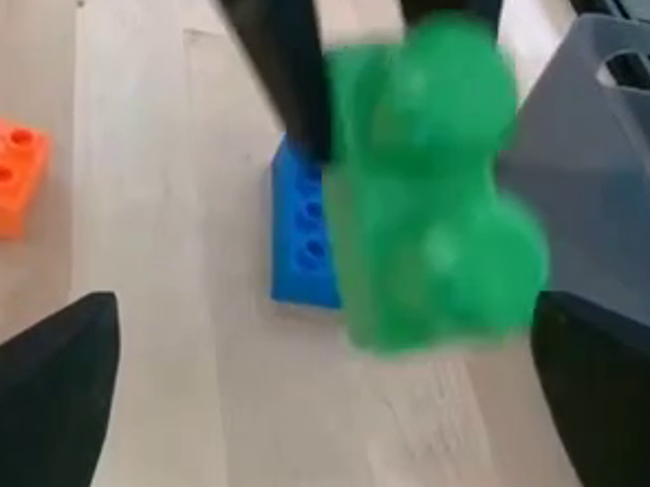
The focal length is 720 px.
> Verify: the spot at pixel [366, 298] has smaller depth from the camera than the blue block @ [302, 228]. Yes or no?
yes
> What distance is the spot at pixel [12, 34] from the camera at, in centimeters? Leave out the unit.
26.9
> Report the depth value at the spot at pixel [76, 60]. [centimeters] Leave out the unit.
27.5
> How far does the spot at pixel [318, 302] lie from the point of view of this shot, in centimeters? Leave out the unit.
25.3
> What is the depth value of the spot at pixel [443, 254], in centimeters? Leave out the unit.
12.7
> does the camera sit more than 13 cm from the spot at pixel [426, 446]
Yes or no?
yes
